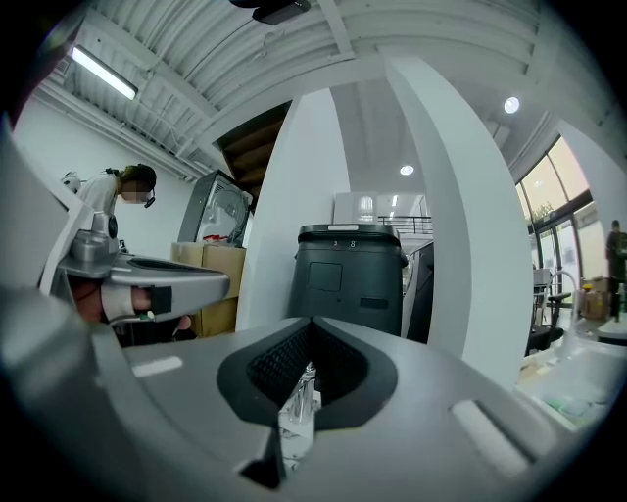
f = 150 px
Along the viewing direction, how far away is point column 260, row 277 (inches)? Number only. 28.9
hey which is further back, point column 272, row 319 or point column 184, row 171 point column 184, row 171
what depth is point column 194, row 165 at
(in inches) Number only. 75.6
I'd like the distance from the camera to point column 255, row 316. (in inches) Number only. 27.3
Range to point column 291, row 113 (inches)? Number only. 37.6
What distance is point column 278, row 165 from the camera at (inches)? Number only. 32.7
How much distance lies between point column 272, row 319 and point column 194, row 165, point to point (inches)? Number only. 108.8
